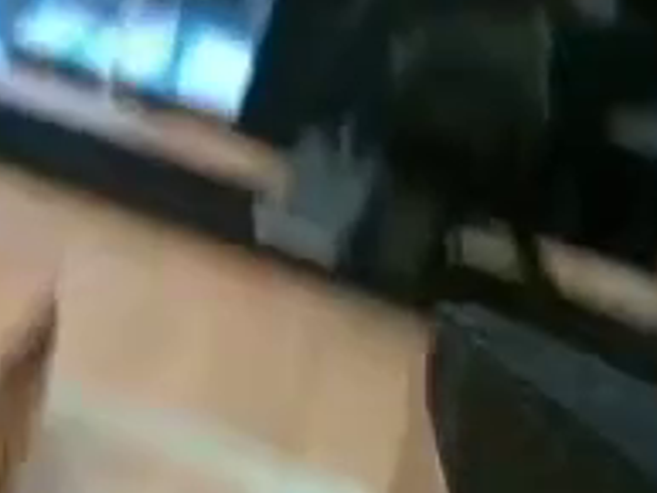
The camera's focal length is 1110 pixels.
depth from camera for pixel (182, 154) That's 72 cm.
Let me know the depth of pixel (617, 127). I'd estimate 92 cm.
Which is the more faraway one, pixel (304, 266) or pixel (651, 5)? Pixel (304, 266).
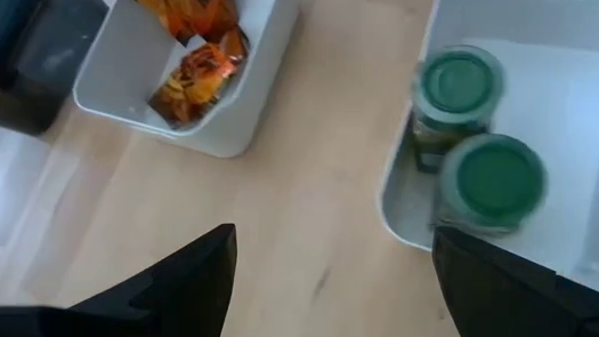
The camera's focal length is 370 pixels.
depth from camera for pixel (436, 80) That's 20 cm.
Let me know the depth of pixel (79, 42). I'd estimate 41 cm.
Which is the more faraway one, pixel (391, 311) or pixel (179, 213)? Pixel (179, 213).
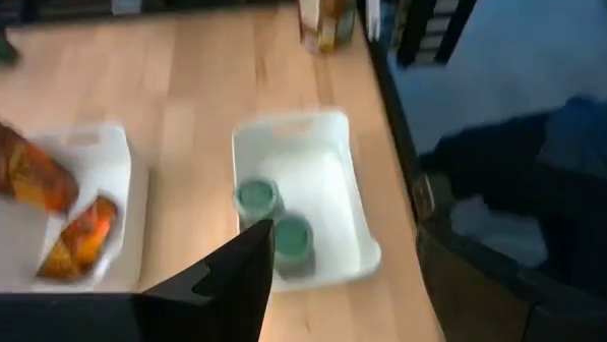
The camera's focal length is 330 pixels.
depth from camera for pixel (114, 155) That's 44 cm.
Let me know the depth of pixel (232, 214). I'd estimate 42 cm.
Which is the more faraway one, pixel (270, 231) or pixel (35, 242)? Pixel (35, 242).
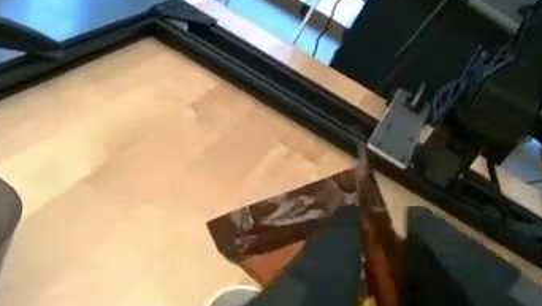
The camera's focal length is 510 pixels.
depth from camera for pixel (227, 95) That's 56 cm.
Let me know the depth of pixel (167, 94). I'd estimate 52 cm.
Which is the more faraway one, pixel (422, 18) or pixel (141, 178)? Pixel (422, 18).
